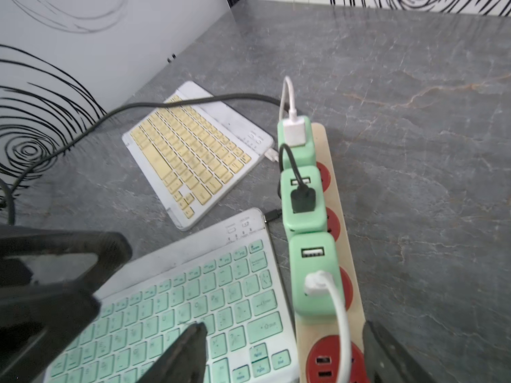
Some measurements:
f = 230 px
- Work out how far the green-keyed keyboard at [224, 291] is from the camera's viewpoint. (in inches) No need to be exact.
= 8
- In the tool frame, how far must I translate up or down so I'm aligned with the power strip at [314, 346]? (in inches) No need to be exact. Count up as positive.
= -2
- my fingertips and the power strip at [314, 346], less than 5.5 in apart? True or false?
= true
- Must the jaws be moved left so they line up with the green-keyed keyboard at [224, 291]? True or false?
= true
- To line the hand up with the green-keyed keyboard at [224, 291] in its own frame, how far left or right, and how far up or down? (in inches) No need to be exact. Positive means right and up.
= [-2, -3]
